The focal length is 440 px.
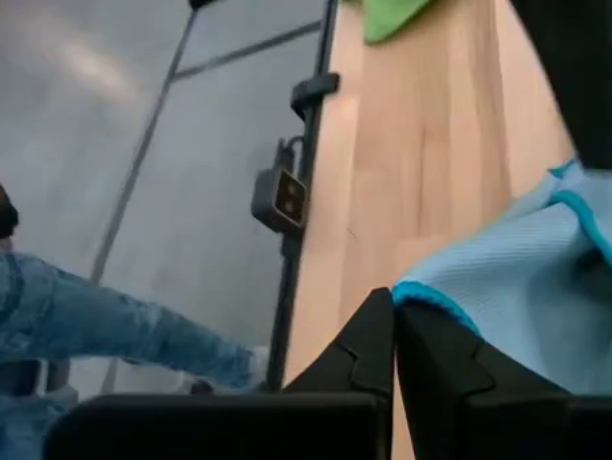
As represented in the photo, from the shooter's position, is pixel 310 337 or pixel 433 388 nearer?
pixel 433 388

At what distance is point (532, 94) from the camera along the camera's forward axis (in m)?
0.343

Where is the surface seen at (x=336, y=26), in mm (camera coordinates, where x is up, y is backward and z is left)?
(246, -523, -38)

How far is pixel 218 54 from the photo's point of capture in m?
2.424

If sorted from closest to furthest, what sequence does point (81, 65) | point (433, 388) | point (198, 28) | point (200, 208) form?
point (433, 388), point (200, 208), point (198, 28), point (81, 65)

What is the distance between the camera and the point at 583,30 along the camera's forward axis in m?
0.114

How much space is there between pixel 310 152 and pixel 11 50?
4988 mm

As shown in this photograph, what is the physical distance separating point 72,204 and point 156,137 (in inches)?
24.48

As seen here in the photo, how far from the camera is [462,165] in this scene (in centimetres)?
35.1

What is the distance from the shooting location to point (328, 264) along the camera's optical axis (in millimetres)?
382

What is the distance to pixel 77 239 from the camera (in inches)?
92.19

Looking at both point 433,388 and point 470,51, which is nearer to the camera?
point 433,388

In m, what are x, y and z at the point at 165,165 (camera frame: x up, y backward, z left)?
(0.316, -2.217, 0.686)

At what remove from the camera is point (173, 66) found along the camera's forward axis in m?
2.636

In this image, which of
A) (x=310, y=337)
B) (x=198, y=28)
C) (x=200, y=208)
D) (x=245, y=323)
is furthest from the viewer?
(x=198, y=28)

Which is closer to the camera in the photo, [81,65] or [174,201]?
[174,201]

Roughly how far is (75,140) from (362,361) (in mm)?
3193

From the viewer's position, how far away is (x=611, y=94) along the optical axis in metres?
0.116

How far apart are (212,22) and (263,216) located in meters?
2.609

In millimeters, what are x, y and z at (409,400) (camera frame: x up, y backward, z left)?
(-35, -87, -21)

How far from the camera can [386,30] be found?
0.456m

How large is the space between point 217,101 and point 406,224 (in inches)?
80.58

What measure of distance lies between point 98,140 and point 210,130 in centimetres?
95.7
